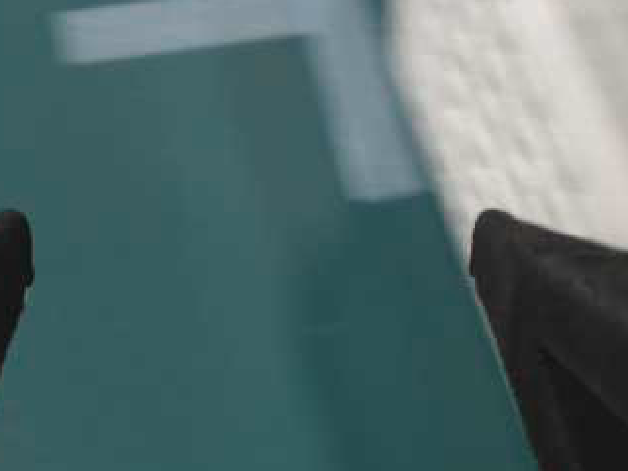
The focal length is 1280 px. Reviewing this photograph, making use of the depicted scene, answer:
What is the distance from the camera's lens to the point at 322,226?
1.102 feet

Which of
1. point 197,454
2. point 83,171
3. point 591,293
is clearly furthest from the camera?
point 83,171

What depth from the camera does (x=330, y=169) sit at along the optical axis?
343 millimetres

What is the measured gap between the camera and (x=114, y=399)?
0.311 metres

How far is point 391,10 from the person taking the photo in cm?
36.8

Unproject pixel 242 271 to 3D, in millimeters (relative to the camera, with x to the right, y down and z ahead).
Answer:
(-18, 9, 329)

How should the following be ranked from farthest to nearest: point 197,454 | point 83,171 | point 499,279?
point 83,171, point 197,454, point 499,279

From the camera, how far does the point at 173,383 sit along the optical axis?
31.4 centimetres

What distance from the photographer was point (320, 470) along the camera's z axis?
0.307 m

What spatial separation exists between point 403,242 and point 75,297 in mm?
86

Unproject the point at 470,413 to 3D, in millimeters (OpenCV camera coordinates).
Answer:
(38, 43, 316)

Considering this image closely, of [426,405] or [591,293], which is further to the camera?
[426,405]

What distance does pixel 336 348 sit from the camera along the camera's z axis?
321mm

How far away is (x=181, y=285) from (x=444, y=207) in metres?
0.073

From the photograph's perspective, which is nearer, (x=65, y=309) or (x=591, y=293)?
(x=591, y=293)

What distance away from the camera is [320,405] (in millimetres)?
315

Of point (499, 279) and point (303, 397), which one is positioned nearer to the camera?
point (499, 279)

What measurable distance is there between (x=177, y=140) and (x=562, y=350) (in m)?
0.230

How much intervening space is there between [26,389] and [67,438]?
0.054ft

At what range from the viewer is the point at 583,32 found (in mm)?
363

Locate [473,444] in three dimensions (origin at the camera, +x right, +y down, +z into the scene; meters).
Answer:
(0.038, 0.050, 0.313)

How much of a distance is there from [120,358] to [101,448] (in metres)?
0.023
